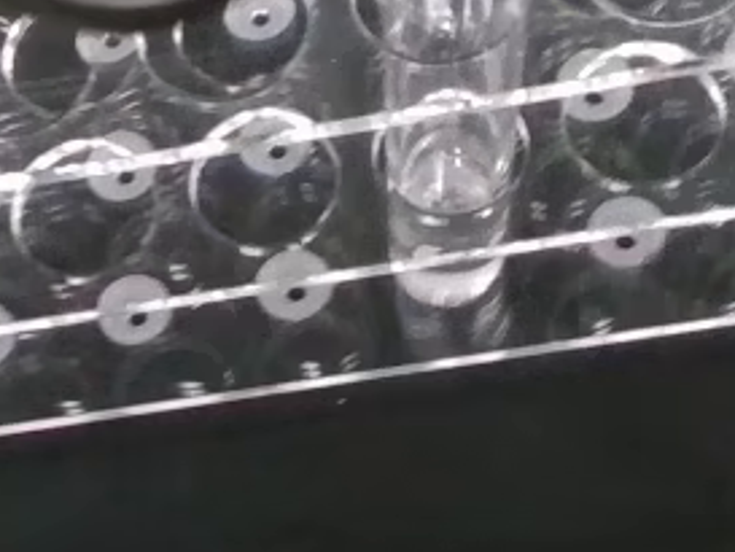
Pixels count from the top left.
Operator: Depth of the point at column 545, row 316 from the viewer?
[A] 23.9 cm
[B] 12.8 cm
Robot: A
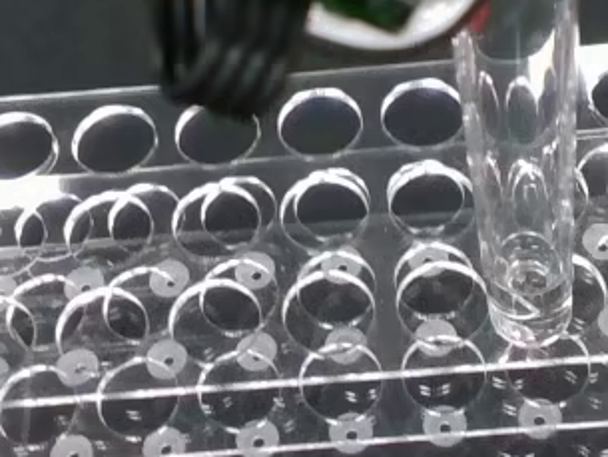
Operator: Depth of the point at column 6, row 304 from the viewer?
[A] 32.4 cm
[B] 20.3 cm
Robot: A
